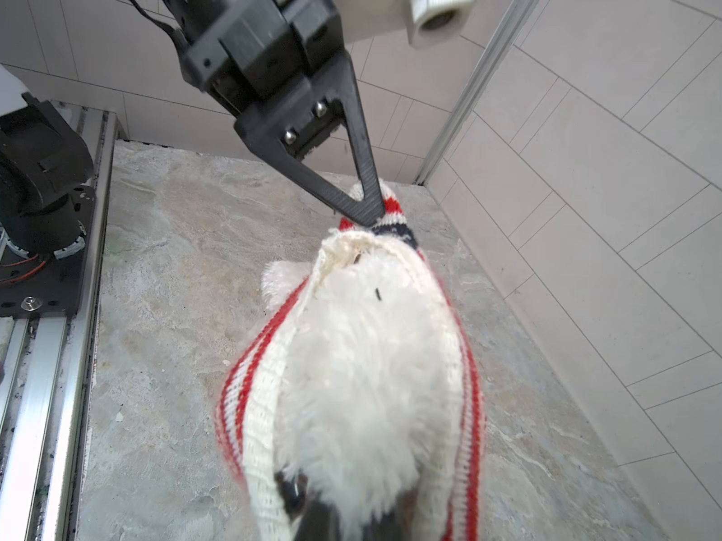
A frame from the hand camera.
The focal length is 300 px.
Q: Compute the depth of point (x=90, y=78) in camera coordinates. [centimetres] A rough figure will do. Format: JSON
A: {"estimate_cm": 50}
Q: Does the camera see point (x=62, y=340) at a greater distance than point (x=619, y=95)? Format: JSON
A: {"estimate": false}
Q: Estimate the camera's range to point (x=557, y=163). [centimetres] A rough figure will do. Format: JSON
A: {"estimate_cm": 63}
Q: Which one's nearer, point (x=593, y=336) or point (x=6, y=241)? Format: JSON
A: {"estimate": "point (x=6, y=241)"}
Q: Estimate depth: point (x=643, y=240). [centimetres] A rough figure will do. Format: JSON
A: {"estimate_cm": 52}
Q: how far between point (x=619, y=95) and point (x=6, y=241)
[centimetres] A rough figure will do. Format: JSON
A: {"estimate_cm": 89}
